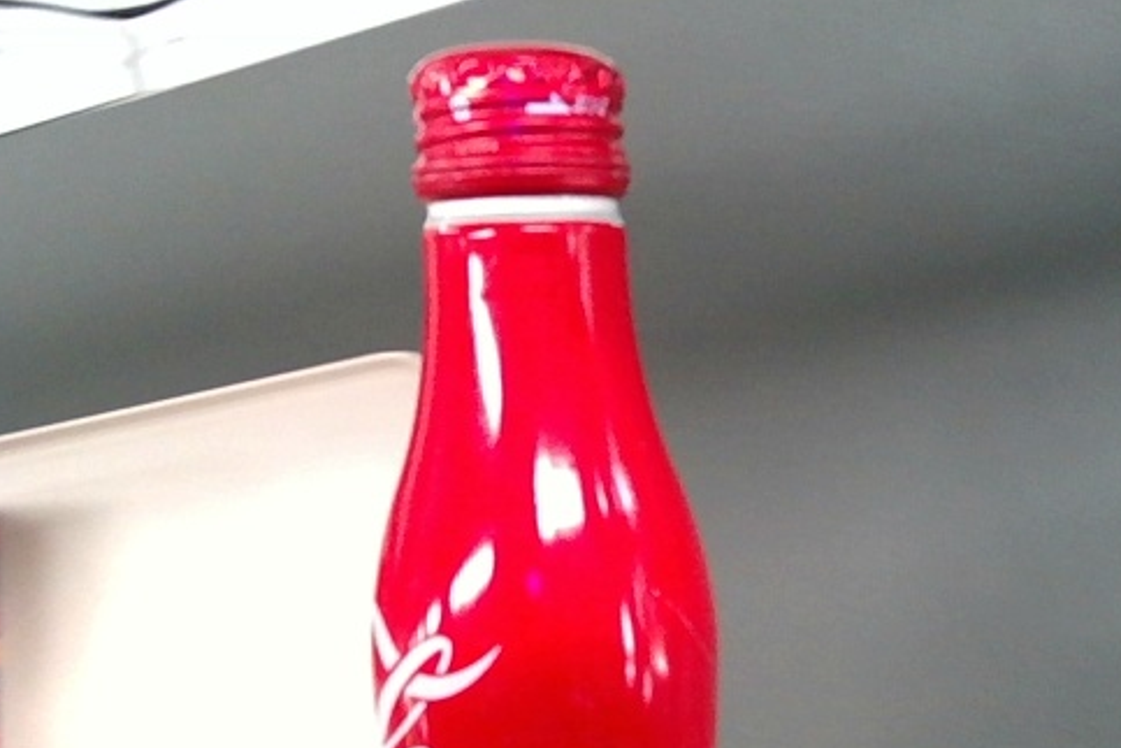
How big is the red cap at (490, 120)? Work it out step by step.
True size ≈ 2.3 cm
Endpoints: (417, 122), (619, 119)
Apparent size = sqrt((619 - 417)^2 + (122 - 119)^2) = 202 px
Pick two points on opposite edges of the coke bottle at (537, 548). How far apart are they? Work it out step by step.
True size ≈ 3.9 cm
Endpoints: (384, 548), (699, 548)
Apparent size = 699 - 384 = 315 px
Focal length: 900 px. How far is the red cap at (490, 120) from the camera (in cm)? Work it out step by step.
Depth = focal length * true size / apparent size = 900 * 2.3 / 202 = 10.2 cm
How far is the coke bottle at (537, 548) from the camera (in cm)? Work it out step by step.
Depth = focal length * true size / apparent size = 900 * 3.9 / 315 = 11.1 cm
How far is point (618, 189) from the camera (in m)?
0.108
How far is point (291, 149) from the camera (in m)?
0.427
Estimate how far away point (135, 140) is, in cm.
43.5
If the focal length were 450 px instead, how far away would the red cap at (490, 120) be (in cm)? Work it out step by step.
Depth = focal length * true size / apparent size = 450 * 2.3 / 202 = 5.1 cm
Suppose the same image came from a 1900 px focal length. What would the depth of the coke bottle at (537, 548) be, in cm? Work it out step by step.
Depth = focal length * true size / apparent size = 1900 * 3.9 / 315 = 23.5 cm
